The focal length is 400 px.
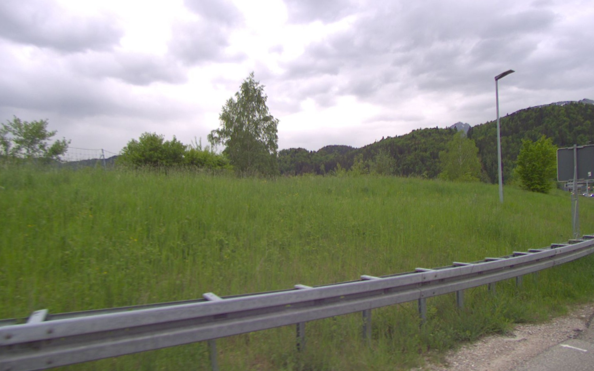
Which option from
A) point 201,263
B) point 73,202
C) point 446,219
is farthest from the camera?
point 446,219

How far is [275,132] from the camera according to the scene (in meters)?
38.4

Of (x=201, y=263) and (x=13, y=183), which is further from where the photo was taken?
(x=13, y=183)

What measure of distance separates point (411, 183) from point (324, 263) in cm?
1858

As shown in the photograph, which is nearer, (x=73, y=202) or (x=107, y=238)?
(x=107, y=238)

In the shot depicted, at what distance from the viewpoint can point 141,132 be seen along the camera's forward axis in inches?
698

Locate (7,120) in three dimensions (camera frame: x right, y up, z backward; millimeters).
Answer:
(-9189, 1979, -12467)

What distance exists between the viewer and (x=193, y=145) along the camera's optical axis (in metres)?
21.5

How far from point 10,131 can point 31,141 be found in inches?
24.9

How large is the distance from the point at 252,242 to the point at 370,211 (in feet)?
18.0

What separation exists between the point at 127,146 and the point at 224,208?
11709 mm

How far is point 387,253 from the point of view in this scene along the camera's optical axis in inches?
308

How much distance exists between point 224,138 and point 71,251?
3521cm

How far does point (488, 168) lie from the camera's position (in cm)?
5751

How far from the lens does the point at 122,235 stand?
6.01 m

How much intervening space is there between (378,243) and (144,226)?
457 cm

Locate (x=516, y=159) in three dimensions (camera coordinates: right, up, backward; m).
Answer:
(22.94, 2.60, -43.23)

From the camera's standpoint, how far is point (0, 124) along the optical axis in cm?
1223

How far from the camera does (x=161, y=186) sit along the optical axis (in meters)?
9.90

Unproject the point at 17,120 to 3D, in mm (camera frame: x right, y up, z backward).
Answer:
(-9141, 2046, -12851)

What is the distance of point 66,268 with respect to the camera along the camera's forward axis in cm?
512

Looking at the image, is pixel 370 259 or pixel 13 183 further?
pixel 13 183

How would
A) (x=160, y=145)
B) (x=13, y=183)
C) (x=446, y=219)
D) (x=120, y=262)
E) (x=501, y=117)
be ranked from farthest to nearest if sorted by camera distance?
(x=501, y=117) > (x=160, y=145) > (x=446, y=219) > (x=13, y=183) > (x=120, y=262)
